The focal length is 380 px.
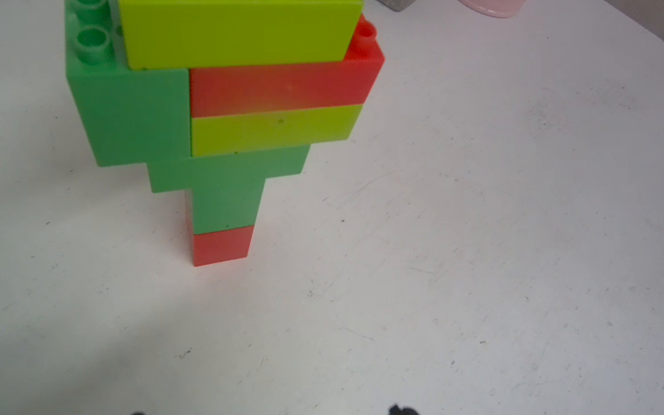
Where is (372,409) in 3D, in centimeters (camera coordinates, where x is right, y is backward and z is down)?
(2.0, -20.4, 10.0)

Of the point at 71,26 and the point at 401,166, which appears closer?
the point at 71,26

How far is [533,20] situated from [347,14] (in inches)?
17.71

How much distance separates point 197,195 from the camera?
15.3cm

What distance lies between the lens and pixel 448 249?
0.272 m

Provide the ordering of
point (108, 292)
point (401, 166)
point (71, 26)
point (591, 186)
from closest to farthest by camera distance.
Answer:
1. point (71, 26)
2. point (108, 292)
3. point (401, 166)
4. point (591, 186)

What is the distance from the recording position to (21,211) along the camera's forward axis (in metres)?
0.194

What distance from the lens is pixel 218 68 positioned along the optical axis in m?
0.101

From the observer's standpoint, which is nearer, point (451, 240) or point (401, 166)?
point (451, 240)

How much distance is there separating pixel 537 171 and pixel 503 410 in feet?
0.614

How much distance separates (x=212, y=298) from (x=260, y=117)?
0.119 meters

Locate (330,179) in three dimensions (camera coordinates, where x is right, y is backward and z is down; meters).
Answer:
(-0.003, -0.271, -0.018)

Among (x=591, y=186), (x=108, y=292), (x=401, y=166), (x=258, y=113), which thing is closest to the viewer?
(x=258, y=113)

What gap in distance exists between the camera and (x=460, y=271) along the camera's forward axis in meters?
0.266

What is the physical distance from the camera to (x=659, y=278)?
0.318 m

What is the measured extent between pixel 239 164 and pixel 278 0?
0.213ft

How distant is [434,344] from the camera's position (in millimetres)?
234

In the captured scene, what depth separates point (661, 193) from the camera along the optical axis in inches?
14.60

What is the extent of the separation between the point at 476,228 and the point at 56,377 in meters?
0.269

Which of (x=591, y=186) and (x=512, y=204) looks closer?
(x=512, y=204)

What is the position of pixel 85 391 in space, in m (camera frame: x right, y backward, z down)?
(-0.117, -0.165, 0.082)

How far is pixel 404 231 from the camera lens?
268 millimetres

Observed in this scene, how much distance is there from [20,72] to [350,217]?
0.807 ft
